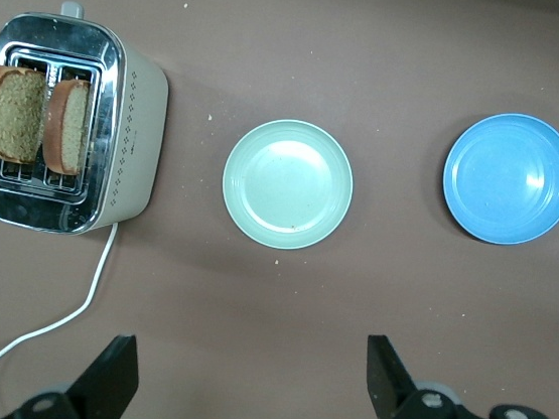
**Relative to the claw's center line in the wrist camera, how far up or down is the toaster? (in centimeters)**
20.6 cm up.

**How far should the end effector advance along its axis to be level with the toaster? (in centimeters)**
29.0 cm.

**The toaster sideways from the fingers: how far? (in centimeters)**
23.1 cm left.

